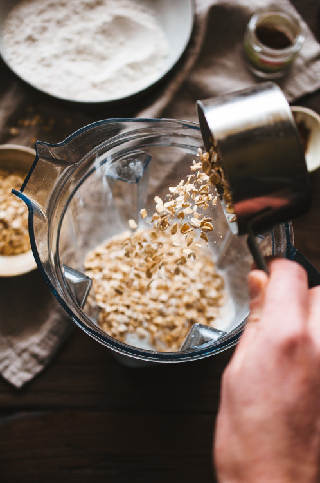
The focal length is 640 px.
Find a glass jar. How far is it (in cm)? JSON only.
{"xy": [272, 42], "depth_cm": 51.6}
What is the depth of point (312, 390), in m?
0.329
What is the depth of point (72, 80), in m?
0.510
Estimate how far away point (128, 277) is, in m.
0.453
